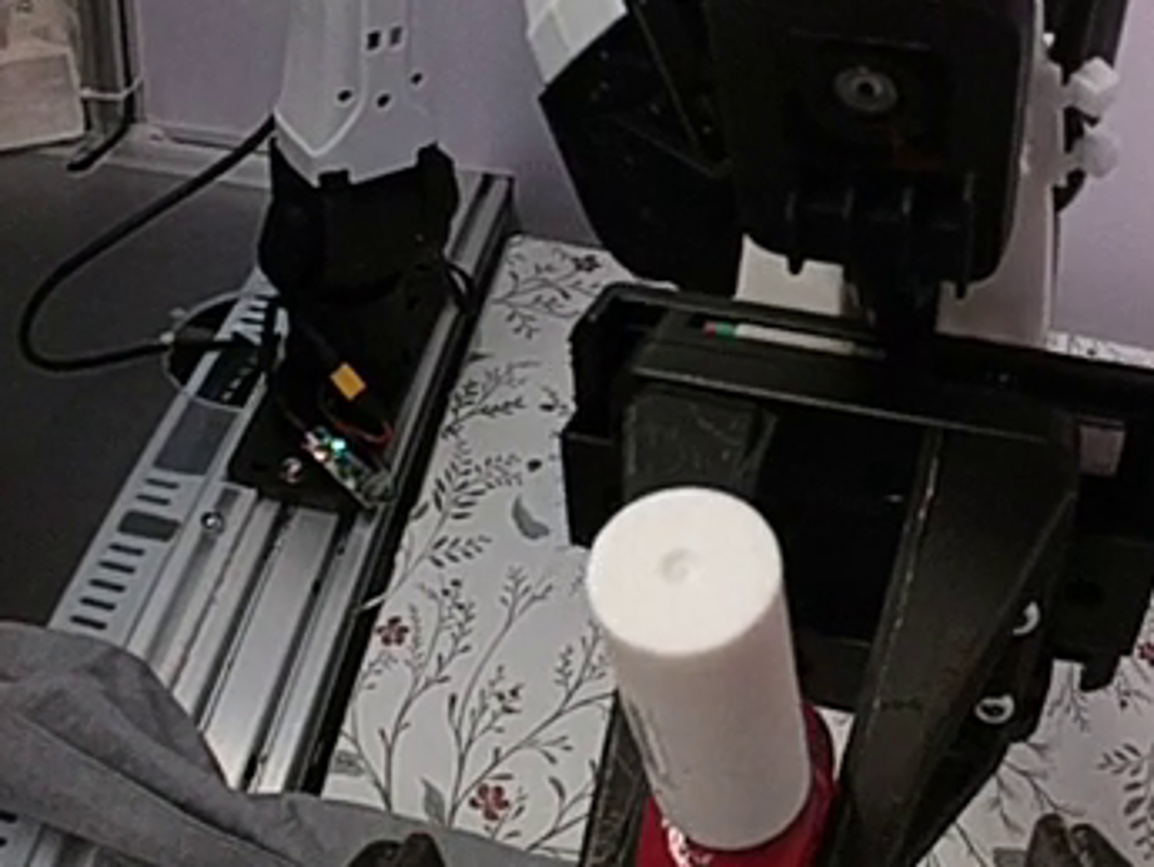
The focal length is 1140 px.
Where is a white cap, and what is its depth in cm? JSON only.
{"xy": [684, 580], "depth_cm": 8.2}
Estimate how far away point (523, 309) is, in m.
0.666
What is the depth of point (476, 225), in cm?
72.3
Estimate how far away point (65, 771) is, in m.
0.320
